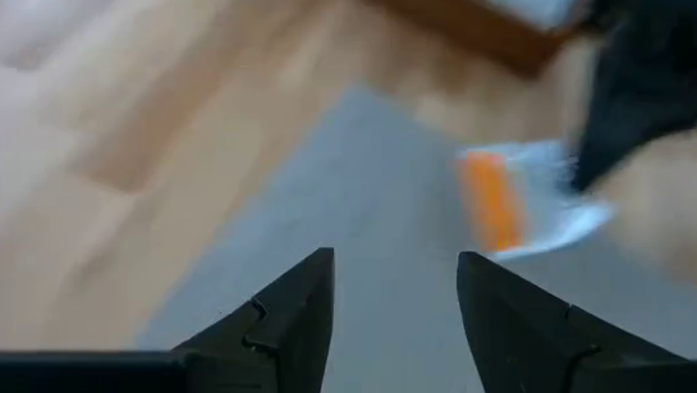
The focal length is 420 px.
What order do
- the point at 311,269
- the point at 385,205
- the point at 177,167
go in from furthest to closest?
1. the point at 385,205
2. the point at 177,167
3. the point at 311,269

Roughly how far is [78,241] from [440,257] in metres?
0.19

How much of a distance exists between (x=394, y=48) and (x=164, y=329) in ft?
0.86

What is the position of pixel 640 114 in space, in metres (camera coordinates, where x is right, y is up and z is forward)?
(0.155, 0.044, 0.212)

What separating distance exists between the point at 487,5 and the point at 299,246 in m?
0.25

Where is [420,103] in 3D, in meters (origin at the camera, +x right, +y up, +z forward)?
(0.055, 0.071, 0.313)

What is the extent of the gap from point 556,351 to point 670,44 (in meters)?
0.21

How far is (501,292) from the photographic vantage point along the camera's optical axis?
0.08m

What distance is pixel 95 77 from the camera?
25.5 cm

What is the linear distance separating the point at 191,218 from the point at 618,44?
0.24m

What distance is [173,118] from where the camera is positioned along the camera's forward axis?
254mm

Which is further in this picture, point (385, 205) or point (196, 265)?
point (385, 205)

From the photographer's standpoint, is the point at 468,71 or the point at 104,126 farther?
the point at 468,71

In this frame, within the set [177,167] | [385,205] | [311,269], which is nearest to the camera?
[311,269]

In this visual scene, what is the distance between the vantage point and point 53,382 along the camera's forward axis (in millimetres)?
34

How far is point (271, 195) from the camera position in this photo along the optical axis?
245 millimetres

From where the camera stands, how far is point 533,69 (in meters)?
0.36

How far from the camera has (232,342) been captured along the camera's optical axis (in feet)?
0.20

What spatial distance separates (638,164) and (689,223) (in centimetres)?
6.1

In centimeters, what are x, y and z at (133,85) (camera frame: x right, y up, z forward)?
(-13.2, 6.8, 25.9)

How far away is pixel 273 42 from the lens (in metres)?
0.31

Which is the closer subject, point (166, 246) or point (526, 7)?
point (166, 246)

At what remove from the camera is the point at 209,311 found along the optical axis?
205 millimetres
